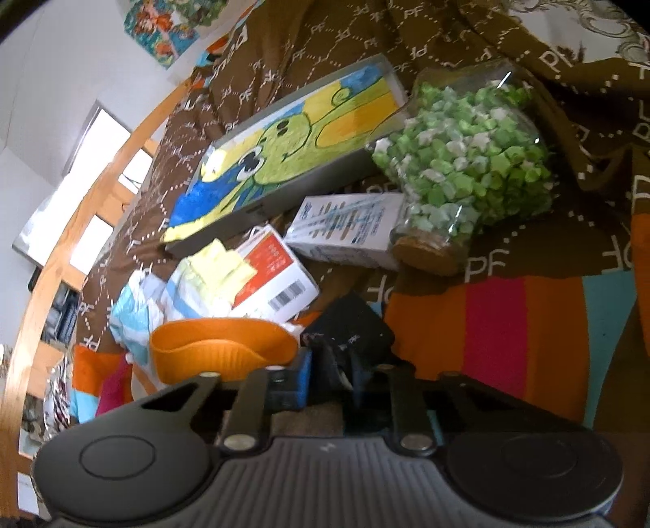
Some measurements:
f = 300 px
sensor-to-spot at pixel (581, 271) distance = 132 mm
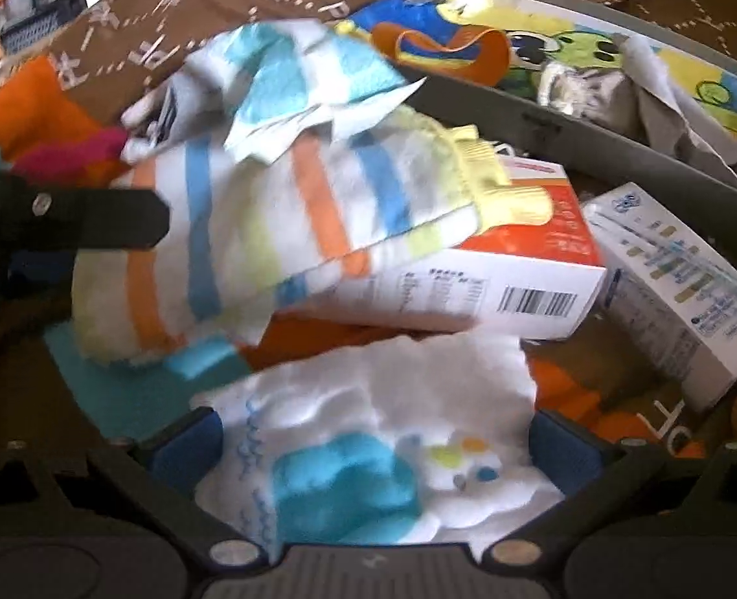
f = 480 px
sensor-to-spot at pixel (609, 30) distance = 372 mm
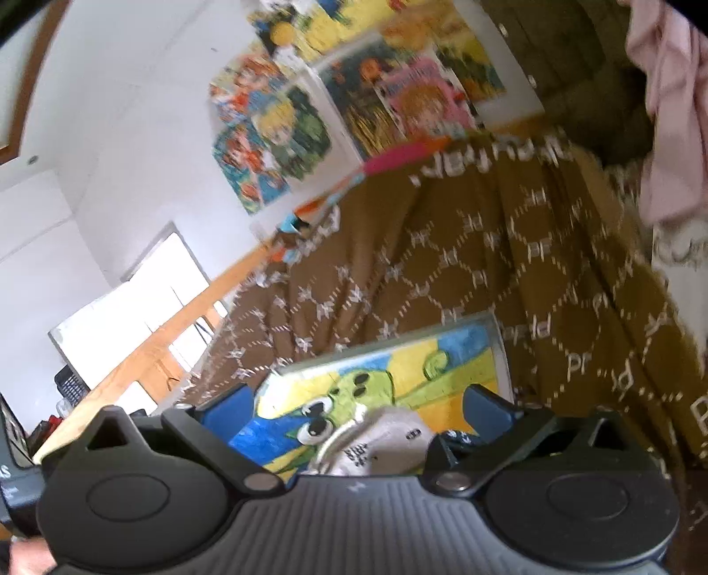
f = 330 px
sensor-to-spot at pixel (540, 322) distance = 314 mm
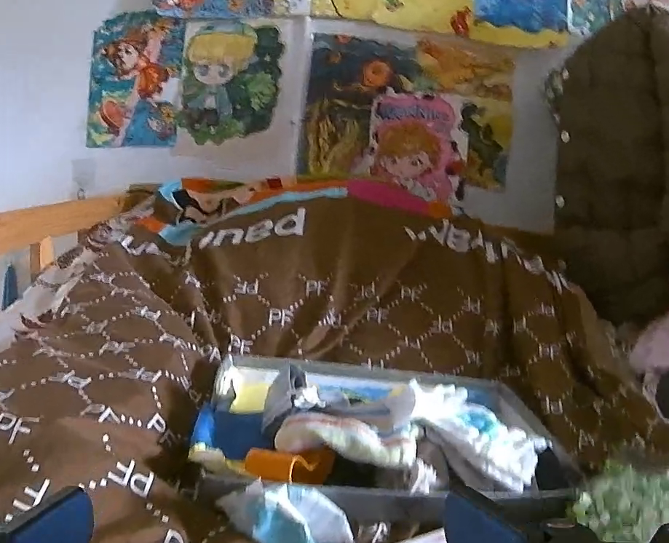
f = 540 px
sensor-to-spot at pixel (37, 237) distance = 762 mm
